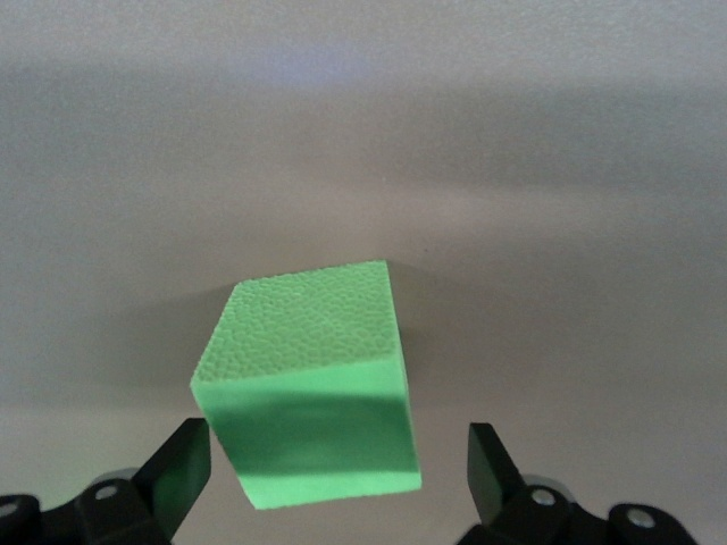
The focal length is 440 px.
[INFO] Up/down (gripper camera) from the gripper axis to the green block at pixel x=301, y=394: up
